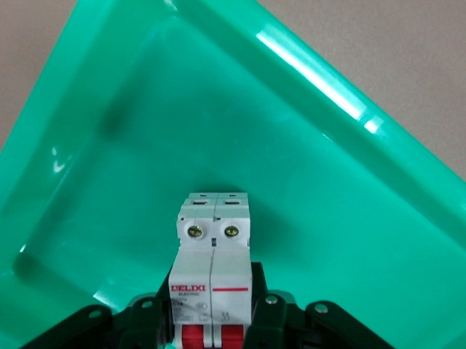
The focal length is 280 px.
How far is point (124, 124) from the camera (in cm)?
16.8
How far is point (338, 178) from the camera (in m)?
0.169
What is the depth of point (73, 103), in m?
0.151
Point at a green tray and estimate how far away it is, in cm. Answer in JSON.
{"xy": [162, 101], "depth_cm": 16.2}
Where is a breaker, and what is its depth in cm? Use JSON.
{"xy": [211, 275], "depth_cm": 11.8}
